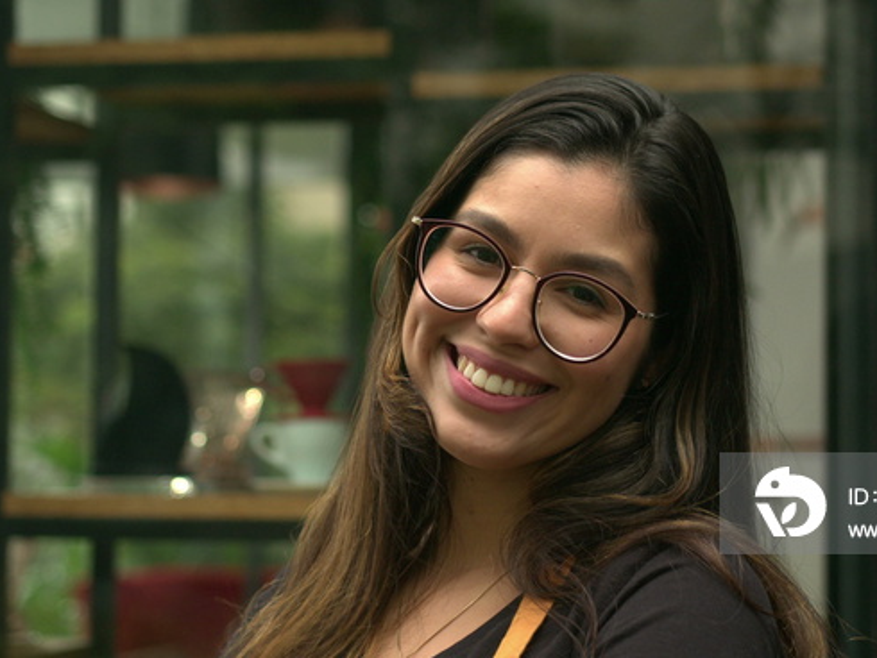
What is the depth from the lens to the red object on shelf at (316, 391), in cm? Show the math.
Edges: (275, 368), (347, 368)
Physical span across the line of sight ≈ 12.5 cm
Span in the image = 347 - 275 = 72 px
Focal length ≈ 1460 px
Distance = focal length · physical span / span in the image = 1460 · 12.5 / 72 = 253.5 cm
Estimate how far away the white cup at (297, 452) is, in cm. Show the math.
Edges: (248, 442), (345, 442)
Physical span across the line of sight ≈ 17.0 cm
Span in the image = 345 - 248 = 97 px
Distance = focal length · physical span / span in the image = 1460 · 17.0 / 97 = 255.9 cm
